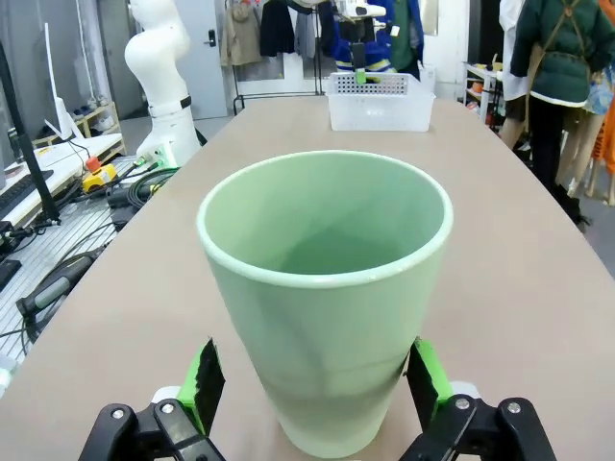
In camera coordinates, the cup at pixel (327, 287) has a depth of 8.1 centimetres.
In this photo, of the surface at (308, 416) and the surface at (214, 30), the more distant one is the surface at (214, 30).
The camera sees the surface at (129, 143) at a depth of 325.4 centimetres.
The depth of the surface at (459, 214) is 39.9 centimetres.
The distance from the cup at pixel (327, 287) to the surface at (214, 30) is 393.0 centimetres.
